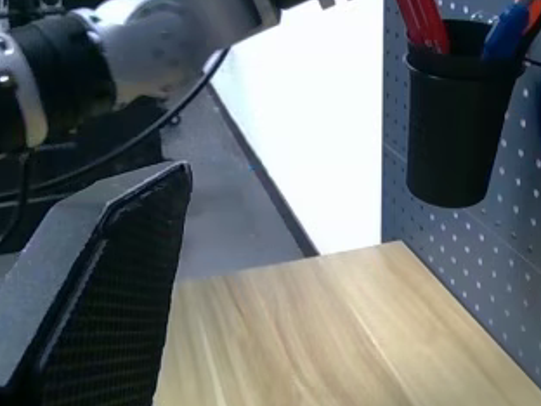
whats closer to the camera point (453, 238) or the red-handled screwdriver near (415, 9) red-handled screwdriver near (415, 9)
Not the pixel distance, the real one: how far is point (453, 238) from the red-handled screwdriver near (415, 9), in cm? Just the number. 32.1
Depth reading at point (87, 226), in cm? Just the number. 7.8
